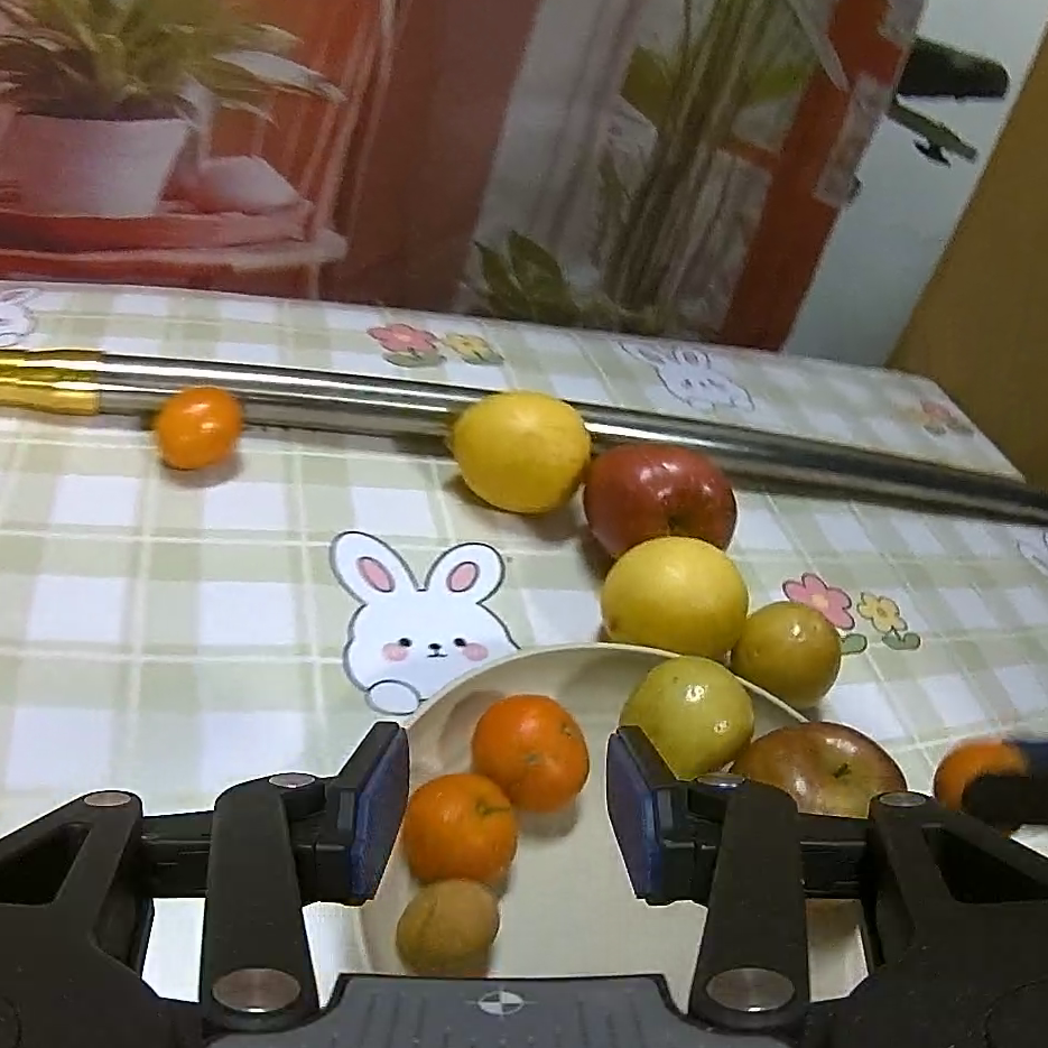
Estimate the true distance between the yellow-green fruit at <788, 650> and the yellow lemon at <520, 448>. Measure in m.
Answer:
As the crow flies, the yellow-green fruit at <788, 650> to the yellow lemon at <520, 448> is 0.140 m.
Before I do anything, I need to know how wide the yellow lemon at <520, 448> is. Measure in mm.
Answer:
The width of the yellow lemon at <520, 448> is 60 mm.
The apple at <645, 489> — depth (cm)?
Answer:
The estimated depth of the apple at <645, 489> from the camera is 34.5 cm.
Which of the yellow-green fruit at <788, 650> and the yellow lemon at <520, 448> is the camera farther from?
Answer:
Of the yellow-green fruit at <788, 650> and the yellow lemon at <520, 448>, the one sitting further away is the yellow lemon.
